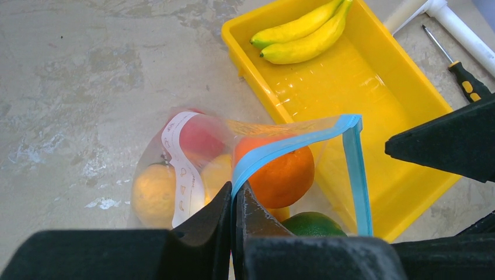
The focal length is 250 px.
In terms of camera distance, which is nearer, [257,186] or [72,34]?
[257,186]

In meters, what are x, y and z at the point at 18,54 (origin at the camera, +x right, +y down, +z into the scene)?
(-0.338, -0.127, 0.361)

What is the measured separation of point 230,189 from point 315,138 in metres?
0.064

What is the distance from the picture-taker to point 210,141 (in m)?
0.289

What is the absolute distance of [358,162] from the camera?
0.189 metres

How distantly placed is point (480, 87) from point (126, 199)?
62.4 centimetres

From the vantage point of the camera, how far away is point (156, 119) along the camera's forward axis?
1.207 ft

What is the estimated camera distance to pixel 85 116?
1.155 ft

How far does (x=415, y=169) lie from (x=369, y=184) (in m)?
0.089

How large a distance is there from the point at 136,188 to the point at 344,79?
1.213ft

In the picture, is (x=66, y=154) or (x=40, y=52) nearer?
(x=66, y=154)

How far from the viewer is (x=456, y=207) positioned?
16.09 inches

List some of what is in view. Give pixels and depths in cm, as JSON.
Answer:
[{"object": "teal-blue zipper", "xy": [292, 143], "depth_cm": 14.8}, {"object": "yellow tray", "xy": [373, 99], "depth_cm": 43.7}, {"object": "screwdriver", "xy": [467, 79], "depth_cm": 46.3}]

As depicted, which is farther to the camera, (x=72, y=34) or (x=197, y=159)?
(x=72, y=34)

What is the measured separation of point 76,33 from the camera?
38.3 cm

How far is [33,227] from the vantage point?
1.003 feet

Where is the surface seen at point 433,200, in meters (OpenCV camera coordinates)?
(0.248, 0.080, 0.337)

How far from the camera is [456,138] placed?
14.1 centimetres
